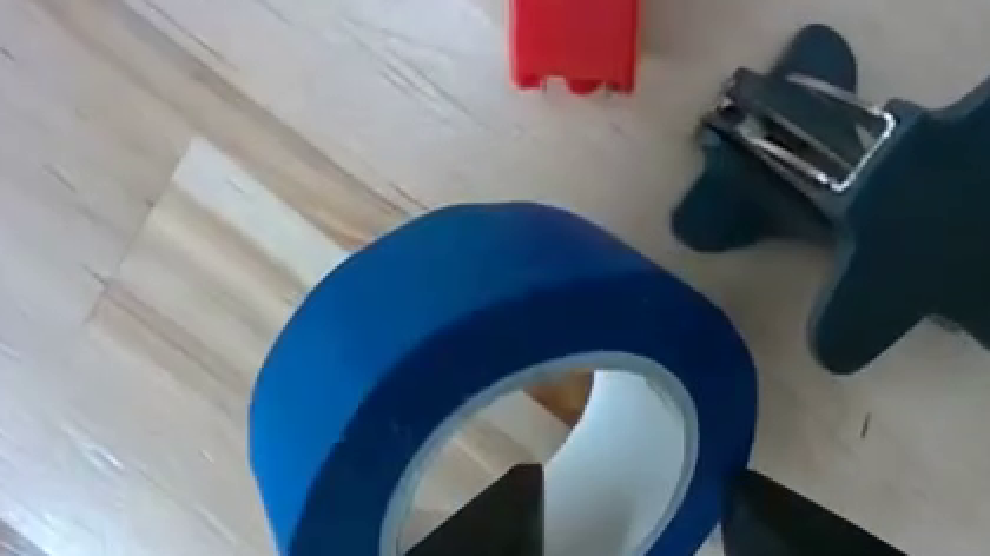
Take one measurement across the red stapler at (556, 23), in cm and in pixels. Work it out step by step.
True size: about 1.8 cm
Endpoints: (507, 23), (639, 23)
Size in the image = 639 - 507 = 132 px
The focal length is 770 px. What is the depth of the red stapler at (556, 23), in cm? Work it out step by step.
Distance = focal length * true size / size in the image = 770 * 1.8 / 132 = 10.5 cm
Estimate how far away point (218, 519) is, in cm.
14.4
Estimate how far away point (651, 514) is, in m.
0.11
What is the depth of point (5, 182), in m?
0.13
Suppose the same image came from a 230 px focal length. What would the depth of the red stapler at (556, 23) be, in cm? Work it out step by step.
Distance = focal length * true size / size in the image = 230 * 1.8 / 132 = 3.1 cm
